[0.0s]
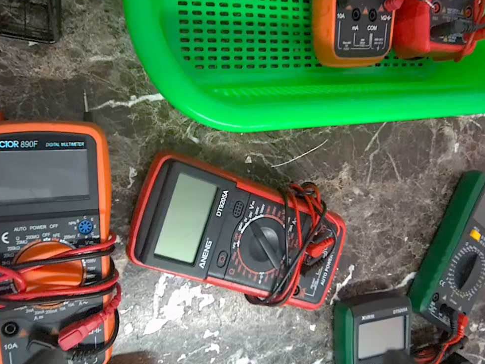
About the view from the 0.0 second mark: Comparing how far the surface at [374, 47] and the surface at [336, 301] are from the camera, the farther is the surface at [336, 301].
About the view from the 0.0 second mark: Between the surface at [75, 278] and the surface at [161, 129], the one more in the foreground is the surface at [75, 278].
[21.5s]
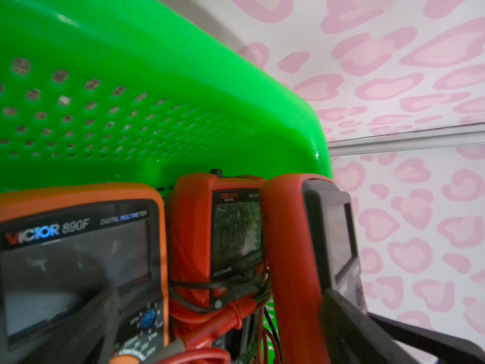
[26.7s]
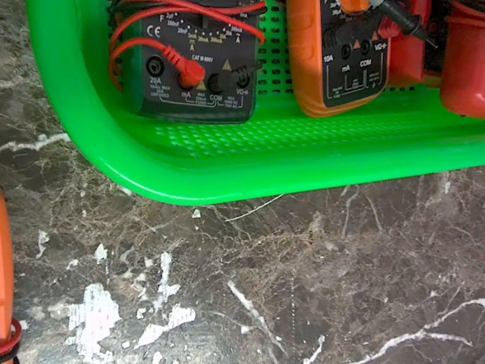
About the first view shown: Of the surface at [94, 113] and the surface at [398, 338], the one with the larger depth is the surface at [398, 338].
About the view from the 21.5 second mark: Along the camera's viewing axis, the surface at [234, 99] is 9.4 cm out.
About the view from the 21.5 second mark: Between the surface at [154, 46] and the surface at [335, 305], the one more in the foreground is the surface at [154, 46].
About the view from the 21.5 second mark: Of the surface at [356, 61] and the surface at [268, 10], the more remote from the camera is the surface at [356, 61].
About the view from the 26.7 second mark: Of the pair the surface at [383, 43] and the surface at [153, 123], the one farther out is the surface at [383, 43].
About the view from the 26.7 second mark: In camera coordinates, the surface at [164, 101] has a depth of 21.8 cm.
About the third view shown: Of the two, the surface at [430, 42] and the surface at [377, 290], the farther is the surface at [377, 290].
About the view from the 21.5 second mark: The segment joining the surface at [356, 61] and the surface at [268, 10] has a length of 12.7 cm.
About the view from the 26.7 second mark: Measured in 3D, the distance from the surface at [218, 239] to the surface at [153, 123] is 10.2 cm.
